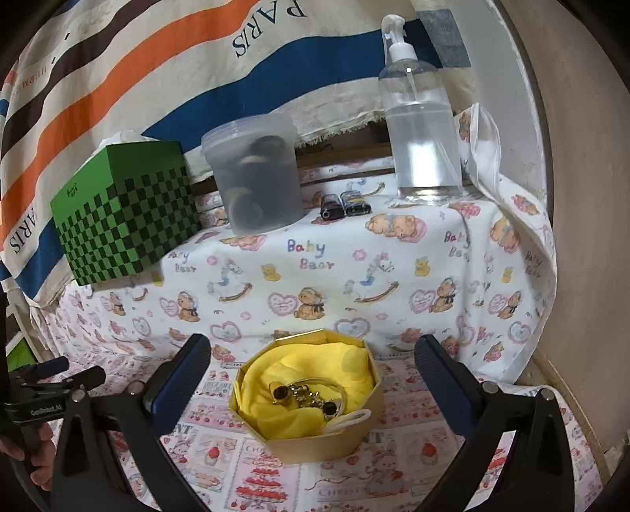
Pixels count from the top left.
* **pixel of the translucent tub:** (260, 177)
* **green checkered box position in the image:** (126, 221)
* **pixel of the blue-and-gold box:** no blue-and-gold box in this image
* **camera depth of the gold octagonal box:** 0.13 metres
